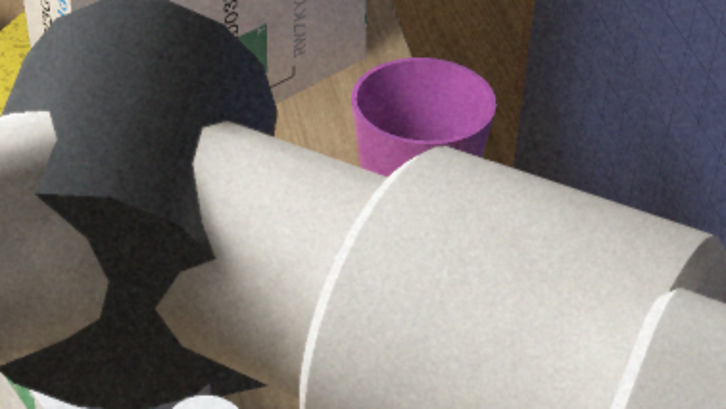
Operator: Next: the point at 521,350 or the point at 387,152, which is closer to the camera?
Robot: the point at 521,350
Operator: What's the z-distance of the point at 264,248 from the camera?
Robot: 279 millimetres
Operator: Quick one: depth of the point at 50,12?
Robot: 777 millimetres
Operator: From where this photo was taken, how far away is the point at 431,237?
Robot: 260 millimetres
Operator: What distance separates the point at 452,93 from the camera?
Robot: 815 millimetres
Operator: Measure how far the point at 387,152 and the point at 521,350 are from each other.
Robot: 521 millimetres
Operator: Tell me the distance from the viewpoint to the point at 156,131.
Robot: 293 millimetres
